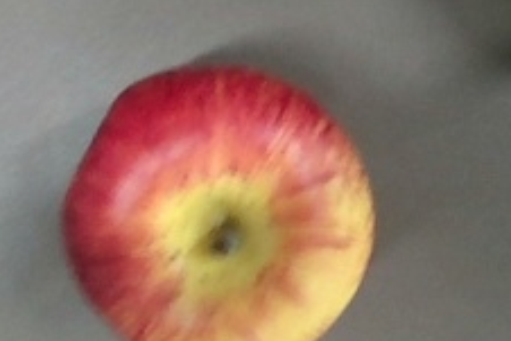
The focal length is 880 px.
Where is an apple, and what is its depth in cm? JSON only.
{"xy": [220, 199], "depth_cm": 19.5}
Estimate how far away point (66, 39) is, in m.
0.256
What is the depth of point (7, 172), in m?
0.259
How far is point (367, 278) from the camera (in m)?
0.250
